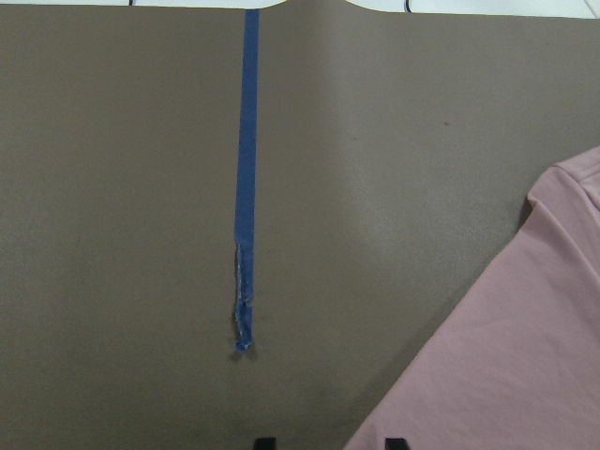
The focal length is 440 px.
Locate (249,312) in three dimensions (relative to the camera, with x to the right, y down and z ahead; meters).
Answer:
(-0.023, 0.039, 0.197)

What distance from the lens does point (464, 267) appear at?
215 mm

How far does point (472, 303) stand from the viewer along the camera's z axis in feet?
0.669

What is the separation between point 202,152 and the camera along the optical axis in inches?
9.70

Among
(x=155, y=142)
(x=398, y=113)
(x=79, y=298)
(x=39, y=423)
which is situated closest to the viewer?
(x=39, y=423)

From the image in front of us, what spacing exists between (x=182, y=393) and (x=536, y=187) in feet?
0.685

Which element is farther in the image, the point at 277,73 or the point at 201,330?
the point at 277,73

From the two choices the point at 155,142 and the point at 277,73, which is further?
the point at 277,73

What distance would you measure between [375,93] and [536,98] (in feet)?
0.349

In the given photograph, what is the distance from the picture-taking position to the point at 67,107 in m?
0.261

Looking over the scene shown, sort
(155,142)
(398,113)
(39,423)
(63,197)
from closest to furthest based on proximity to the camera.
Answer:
(39,423) < (63,197) < (155,142) < (398,113)

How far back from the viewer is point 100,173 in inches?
9.27

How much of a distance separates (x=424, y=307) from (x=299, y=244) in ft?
0.218

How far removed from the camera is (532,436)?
17.5cm

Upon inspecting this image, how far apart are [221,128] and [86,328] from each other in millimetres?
131

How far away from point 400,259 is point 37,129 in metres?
0.217

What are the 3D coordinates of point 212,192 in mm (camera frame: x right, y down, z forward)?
(-47, -19, 232)

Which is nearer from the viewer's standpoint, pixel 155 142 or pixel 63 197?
pixel 63 197

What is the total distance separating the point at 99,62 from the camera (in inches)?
11.15

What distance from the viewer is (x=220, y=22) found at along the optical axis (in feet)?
1.021

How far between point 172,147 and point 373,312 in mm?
144

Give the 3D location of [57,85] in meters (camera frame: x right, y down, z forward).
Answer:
(-0.151, -0.088, 0.270)

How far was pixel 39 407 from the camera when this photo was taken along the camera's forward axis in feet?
0.567
